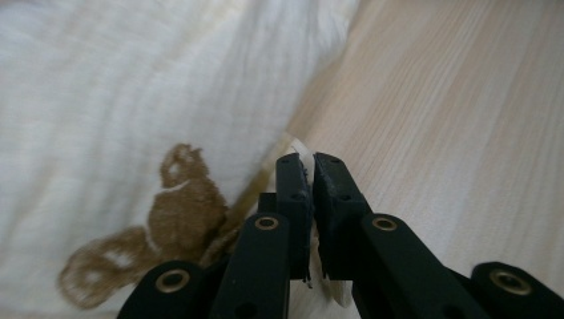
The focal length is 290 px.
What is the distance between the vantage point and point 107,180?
12.0 centimetres

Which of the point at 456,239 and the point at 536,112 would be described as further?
the point at 536,112

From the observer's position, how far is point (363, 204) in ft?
0.25

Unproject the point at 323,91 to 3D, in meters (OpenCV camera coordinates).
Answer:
(0.021, -0.035, 0.145)

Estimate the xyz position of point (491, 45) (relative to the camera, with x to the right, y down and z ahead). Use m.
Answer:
(0.121, -0.066, 0.165)

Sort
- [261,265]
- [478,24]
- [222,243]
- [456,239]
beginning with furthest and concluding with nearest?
[478,24]
[456,239]
[222,243]
[261,265]

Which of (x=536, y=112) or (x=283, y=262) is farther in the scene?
(x=536, y=112)

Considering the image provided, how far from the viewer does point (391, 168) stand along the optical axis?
0.432 feet

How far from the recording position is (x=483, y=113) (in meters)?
0.15

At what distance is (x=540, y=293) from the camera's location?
0.05 m

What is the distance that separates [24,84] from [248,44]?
108 mm

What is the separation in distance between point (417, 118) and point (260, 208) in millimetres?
99

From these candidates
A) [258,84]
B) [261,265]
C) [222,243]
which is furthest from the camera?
[258,84]

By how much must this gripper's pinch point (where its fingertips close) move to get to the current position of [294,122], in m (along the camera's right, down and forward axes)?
(-0.004, -0.025, 0.023)

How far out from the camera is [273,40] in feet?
0.51

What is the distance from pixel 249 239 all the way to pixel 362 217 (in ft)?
0.10

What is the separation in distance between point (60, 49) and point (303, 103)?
4.91 inches

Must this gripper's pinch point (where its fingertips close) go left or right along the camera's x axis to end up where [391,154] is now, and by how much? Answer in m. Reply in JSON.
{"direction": "right", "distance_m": 0.041}

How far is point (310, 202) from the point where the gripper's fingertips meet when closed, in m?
0.03

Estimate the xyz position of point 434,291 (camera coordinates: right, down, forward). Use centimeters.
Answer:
(2.6, 2.3, 5.0)

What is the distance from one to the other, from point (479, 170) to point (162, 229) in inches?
5.64

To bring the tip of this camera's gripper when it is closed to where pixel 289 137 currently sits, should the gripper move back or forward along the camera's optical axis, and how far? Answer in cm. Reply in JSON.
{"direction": "forward", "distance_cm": 1.9}

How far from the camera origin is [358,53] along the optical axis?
0.16 meters

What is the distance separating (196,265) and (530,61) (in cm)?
20.4

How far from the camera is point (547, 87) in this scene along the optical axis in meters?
0.16

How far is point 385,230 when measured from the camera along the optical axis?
6.8 centimetres

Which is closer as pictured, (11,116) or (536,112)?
(11,116)
